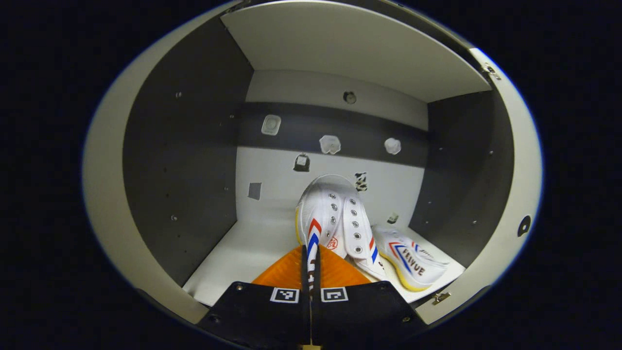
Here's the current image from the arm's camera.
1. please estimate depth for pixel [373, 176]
Somewhere near 13.4 in.
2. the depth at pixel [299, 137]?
Roughly 12.2 in from the viewpoint.
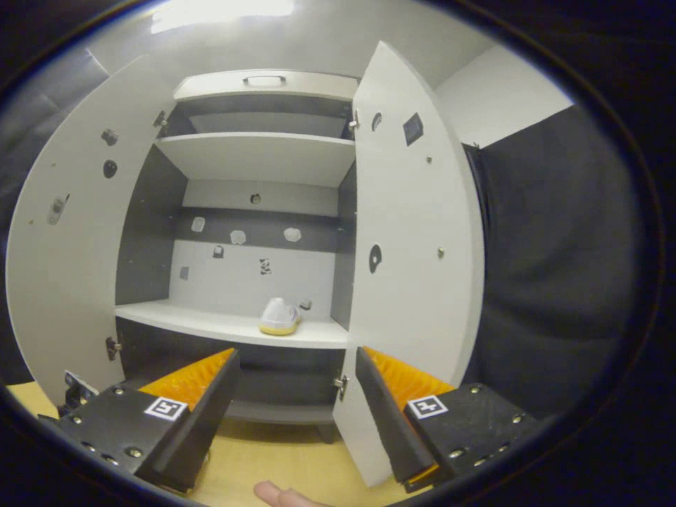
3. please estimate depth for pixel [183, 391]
Somewhere near 2.7 in.
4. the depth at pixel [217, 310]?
Roughly 21.9 in from the viewpoint.
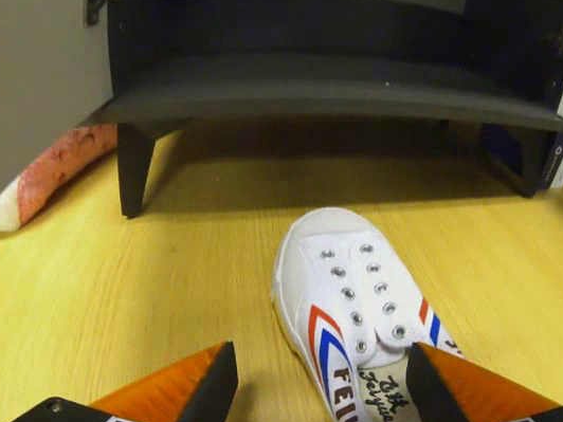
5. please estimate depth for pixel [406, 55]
Somewhere near 17.8 in.
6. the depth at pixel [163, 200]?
Roughly 13.0 in from the viewpoint.
